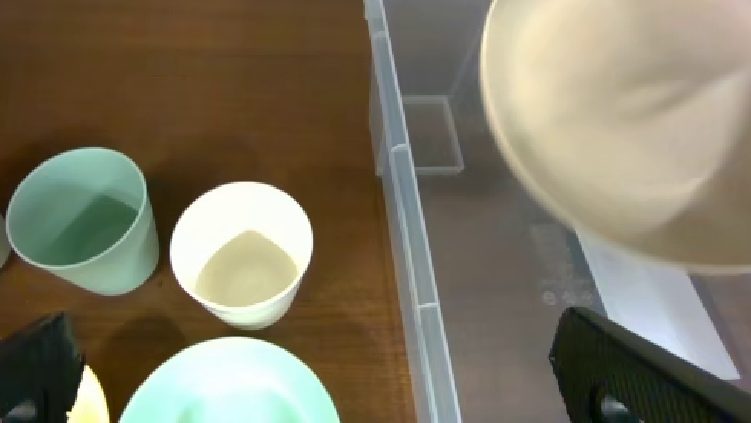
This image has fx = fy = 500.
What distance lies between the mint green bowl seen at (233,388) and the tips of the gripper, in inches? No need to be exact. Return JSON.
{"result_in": 10}

